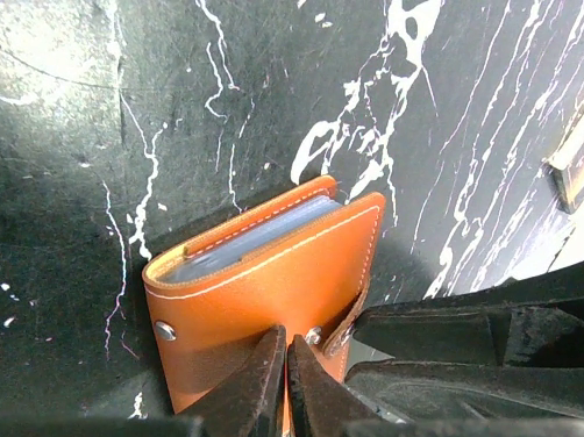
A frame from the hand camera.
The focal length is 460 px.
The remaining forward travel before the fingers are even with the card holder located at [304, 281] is 0.7 cm.
